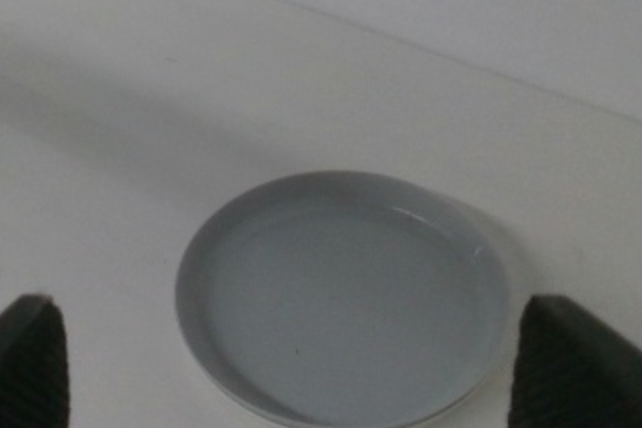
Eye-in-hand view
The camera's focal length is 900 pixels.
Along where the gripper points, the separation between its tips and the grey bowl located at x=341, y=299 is 0.345 meters.
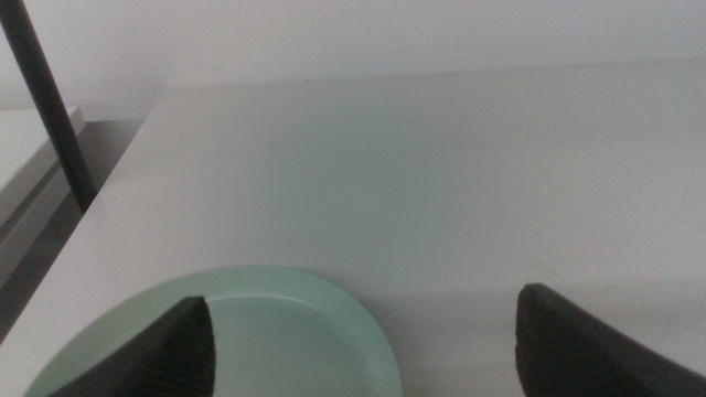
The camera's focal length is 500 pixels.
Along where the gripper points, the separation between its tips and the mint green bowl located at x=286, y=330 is 0.146 meters.
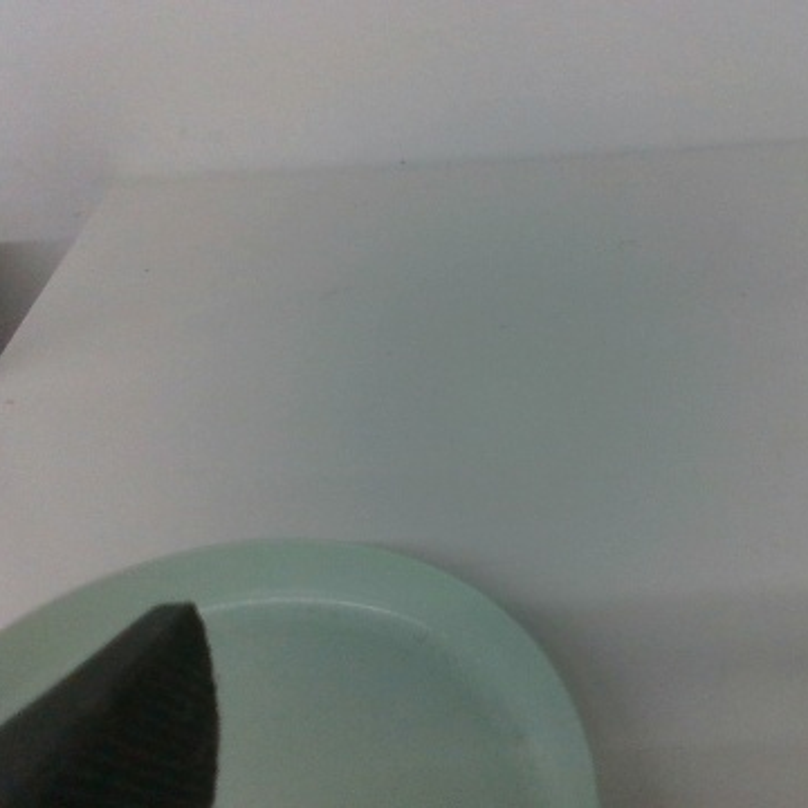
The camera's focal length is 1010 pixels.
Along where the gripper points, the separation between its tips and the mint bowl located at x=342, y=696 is 0.137 meters.
